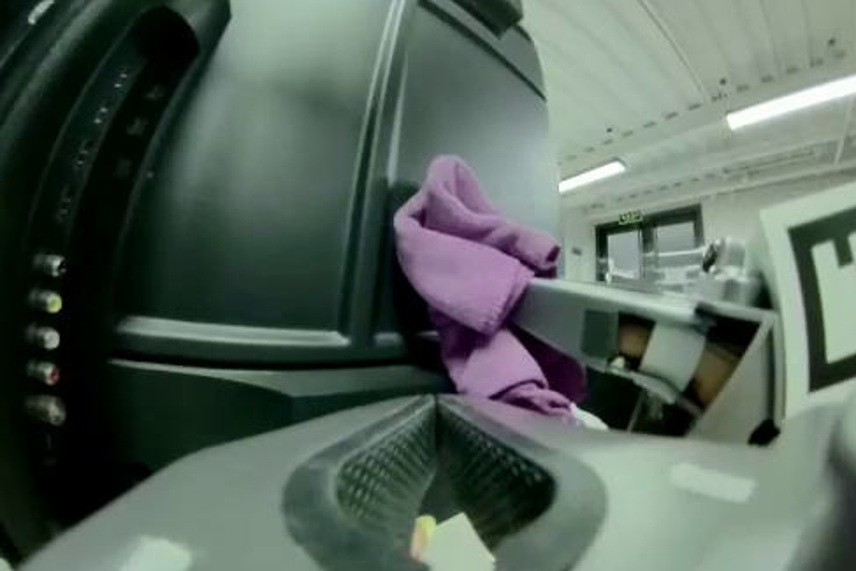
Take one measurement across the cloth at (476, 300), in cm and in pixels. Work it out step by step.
True size ≈ 7.7 cm
Edges: (431, 321), (557, 265)
Size in the image = √((557 - 431)² + (321 - 265)²) = 138 px
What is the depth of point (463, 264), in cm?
13.7
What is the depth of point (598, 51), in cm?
138.6
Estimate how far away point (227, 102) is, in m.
0.12
